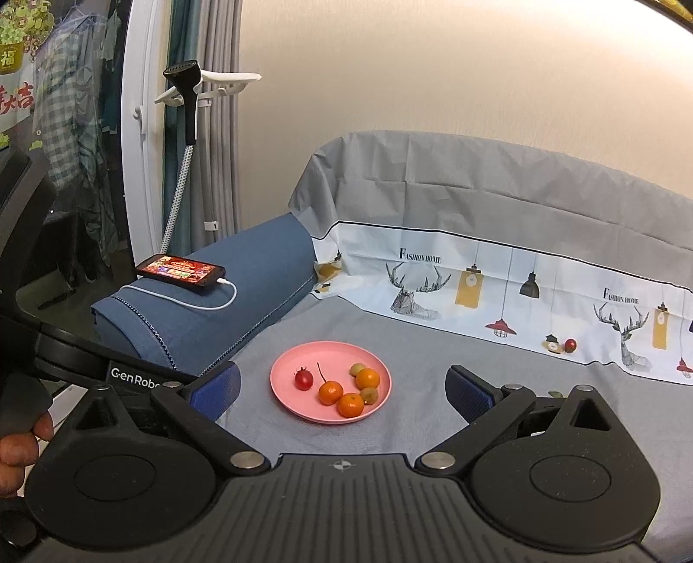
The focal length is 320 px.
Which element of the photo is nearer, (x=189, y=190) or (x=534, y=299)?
(x=534, y=299)

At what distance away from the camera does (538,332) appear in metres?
0.686

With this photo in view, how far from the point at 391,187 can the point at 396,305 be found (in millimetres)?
317

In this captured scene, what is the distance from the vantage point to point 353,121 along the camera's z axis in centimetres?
97.1

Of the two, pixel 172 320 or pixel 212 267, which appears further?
pixel 212 267

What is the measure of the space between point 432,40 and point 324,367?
0.995 m

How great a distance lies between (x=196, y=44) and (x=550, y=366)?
4.471 feet

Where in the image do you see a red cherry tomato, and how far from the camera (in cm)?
(304, 379), 51.0 cm

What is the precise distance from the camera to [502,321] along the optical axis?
0.729 metres

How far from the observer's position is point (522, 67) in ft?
2.291

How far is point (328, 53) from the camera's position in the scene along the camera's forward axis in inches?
35.40

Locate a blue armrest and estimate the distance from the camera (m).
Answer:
(208, 317), 0.479 m

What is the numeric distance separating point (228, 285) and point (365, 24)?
38.00 inches

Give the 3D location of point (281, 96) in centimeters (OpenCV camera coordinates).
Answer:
(-23.3, -71.4, 102.3)

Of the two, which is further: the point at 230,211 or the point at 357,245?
the point at 230,211

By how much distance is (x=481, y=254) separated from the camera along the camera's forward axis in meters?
0.789

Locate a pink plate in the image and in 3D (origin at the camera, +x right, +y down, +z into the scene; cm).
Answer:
(285, 368), at (-10.2, 13.4, 54.2)

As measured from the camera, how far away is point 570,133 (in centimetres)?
71.0

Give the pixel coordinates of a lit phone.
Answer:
(181, 269)

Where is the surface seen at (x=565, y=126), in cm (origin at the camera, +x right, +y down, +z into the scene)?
(65.9, -49.2, 71.1)

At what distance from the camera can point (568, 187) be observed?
688 millimetres
